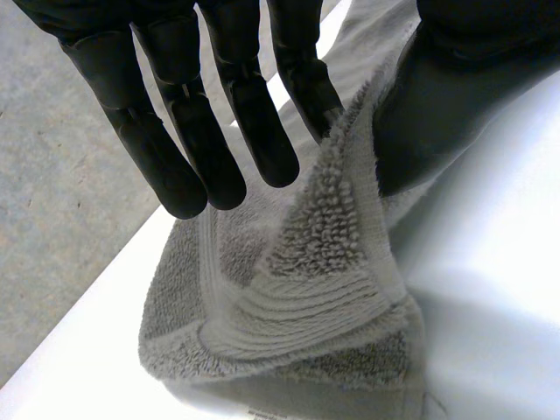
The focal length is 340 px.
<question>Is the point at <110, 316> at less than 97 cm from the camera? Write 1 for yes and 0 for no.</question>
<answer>1</answer>
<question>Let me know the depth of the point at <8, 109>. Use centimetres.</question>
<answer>50.1 cm</answer>
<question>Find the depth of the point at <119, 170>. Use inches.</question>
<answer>23.3 in</answer>
